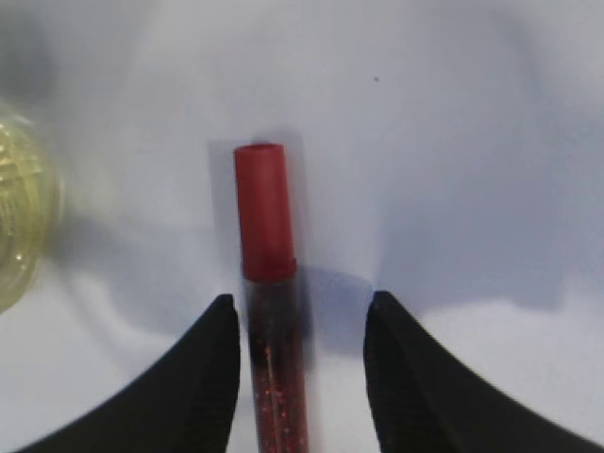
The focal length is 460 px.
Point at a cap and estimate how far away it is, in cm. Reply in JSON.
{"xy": [265, 222], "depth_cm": 11.0}
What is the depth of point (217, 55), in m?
0.11
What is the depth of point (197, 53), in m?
0.11
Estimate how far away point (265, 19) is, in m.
0.11
